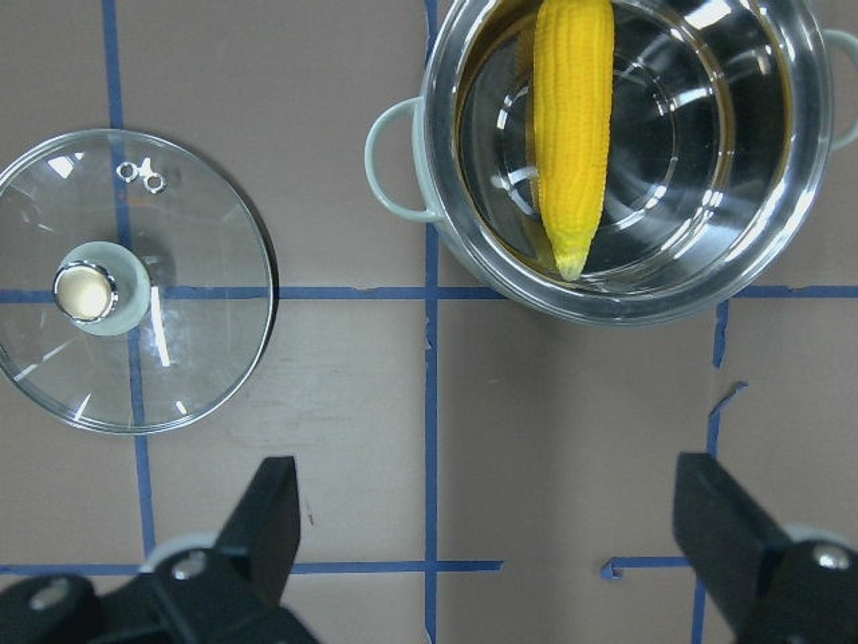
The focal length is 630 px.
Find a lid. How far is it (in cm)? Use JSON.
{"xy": [138, 294], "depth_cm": 46.1}
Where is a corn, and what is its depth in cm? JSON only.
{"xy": [573, 47], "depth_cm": 38.7}
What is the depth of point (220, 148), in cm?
48.3
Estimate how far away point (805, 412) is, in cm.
53.2
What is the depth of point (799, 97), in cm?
36.7
